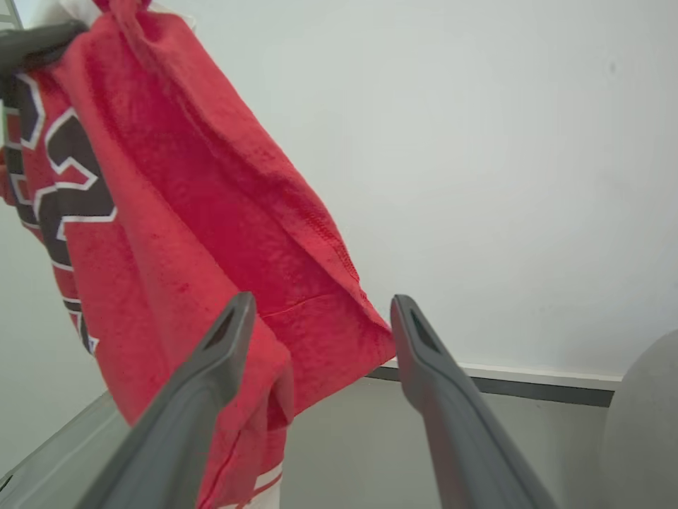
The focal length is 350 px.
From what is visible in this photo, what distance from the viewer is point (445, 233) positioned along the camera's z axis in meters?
0.641

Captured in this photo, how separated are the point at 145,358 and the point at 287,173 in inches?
4.37

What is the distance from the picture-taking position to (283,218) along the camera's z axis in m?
0.170

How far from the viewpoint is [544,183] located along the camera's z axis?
55.4cm

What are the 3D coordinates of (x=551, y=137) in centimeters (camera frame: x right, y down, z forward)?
(31.5, -17.3, 52.9)

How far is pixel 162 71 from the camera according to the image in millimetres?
150

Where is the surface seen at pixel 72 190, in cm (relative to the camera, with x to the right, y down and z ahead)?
(-12.0, -2.9, 15.0)

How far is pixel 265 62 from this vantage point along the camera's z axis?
0.646 meters

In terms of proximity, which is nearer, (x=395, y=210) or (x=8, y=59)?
(x=8, y=59)

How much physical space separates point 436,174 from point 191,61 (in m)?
0.514

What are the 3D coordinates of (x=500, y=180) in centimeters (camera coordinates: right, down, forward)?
(26.2, -11.9, 57.7)

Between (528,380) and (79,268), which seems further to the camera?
(528,380)

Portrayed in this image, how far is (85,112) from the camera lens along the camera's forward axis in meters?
0.140

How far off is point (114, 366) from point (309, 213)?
0.121m

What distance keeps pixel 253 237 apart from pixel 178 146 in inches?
2.12

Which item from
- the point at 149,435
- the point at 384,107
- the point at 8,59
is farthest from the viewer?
the point at 384,107

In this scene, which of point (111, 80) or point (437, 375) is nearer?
point (437, 375)

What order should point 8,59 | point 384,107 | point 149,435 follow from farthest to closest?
1. point 384,107
2. point 8,59
3. point 149,435

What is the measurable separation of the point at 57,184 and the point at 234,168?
3.08 inches

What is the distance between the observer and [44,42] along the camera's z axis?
0.466 feet

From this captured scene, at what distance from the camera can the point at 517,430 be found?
628 millimetres

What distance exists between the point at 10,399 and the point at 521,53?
3.437 ft

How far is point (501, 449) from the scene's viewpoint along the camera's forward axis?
0.198 ft
